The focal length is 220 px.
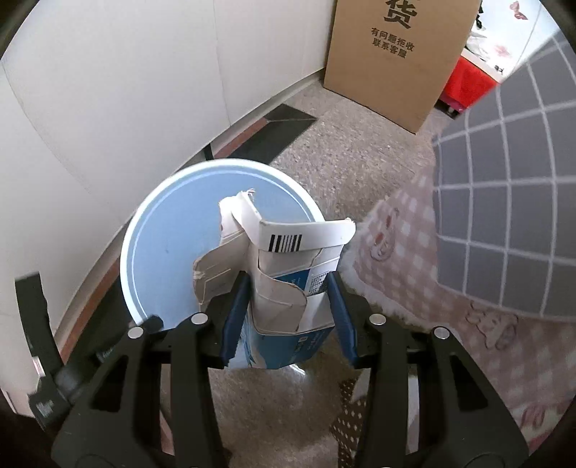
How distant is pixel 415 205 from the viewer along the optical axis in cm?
18.4

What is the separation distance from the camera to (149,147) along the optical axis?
377 mm

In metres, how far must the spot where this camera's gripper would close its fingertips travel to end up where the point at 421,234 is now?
0.125

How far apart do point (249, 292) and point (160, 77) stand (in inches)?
16.26

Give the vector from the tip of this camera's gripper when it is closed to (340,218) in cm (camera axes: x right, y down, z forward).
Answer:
(12.7, -4.4, 41.8)

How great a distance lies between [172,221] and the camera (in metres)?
0.290

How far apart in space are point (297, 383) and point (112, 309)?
1.603 ft

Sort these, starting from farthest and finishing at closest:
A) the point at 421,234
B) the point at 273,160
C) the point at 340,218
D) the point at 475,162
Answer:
the point at 273,160 > the point at 340,218 > the point at 421,234 > the point at 475,162

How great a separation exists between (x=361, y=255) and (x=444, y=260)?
0.508 ft

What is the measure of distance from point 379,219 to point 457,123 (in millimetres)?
163

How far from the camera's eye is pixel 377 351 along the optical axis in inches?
2.39

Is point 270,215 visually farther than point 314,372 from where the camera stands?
No

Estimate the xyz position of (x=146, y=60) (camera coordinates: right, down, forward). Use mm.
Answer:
(-242, -273, 243)

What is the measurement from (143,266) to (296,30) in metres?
0.711

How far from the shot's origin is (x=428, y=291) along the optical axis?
16.6 centimetres

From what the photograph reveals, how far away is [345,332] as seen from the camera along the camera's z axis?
7.5cm

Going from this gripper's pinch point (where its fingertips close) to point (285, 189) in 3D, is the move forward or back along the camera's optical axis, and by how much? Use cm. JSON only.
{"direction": "forward", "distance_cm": 13.4}

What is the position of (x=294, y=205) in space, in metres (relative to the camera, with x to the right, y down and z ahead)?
(0.007, -0.020, 0.266)

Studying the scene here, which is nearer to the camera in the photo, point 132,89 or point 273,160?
point 132,89

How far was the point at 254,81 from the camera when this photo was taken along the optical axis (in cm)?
52.1

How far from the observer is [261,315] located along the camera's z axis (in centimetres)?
10.6

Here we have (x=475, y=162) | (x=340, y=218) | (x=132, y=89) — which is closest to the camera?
(x=475, y=162)

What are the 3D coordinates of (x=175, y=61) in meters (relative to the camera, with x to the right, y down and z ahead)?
(-0.212, -0.299, 0.294)

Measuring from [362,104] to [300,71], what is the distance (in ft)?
0.924

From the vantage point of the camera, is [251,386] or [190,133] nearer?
[251,386]

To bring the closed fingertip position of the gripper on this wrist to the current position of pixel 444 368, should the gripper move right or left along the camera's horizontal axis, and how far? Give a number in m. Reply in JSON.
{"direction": "right", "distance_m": 0.047}

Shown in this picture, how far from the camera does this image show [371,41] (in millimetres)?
532
